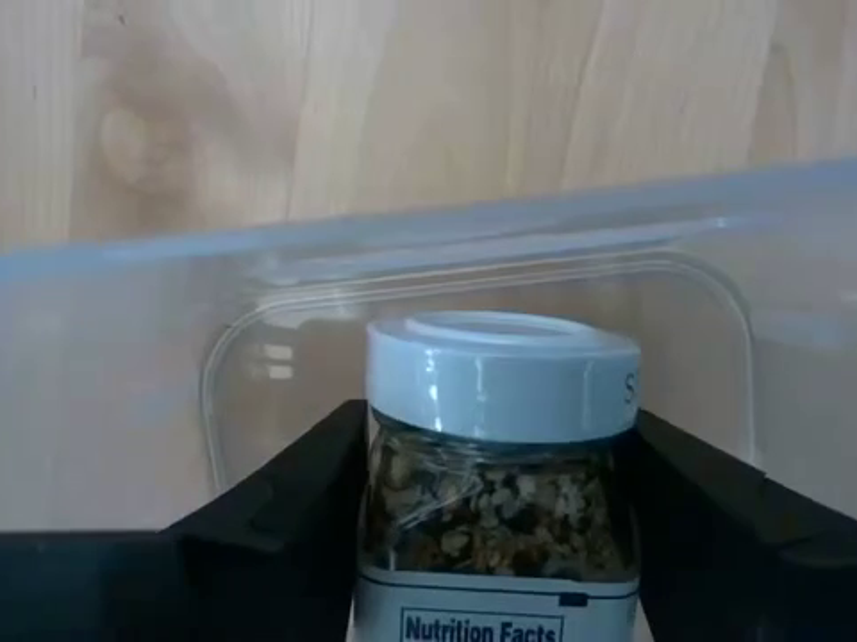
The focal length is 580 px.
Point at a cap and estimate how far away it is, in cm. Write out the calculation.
Pixel: (500, 371)
Edge pixels: (366, 369), (636, 383)
Apparent span = √((636 - 366)² + (383 - 369)²) = 270 px
Actual span ≈ 3.8 cm
Depth = focal length × actual span / apparent span = 580 × 3.8 / 270 = 8.2 cm
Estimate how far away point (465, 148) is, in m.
0.121
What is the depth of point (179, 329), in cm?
12.6
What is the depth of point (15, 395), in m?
0.129
